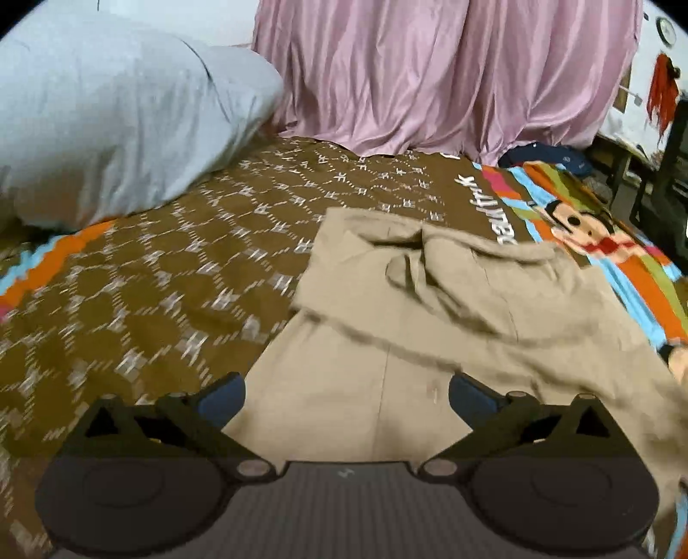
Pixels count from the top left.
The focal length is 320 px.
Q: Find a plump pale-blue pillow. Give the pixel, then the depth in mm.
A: [107, 128], 375 mm
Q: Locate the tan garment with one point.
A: [452, 301]
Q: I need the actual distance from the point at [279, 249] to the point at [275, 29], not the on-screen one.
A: 1091 mm
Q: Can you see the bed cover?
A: yes
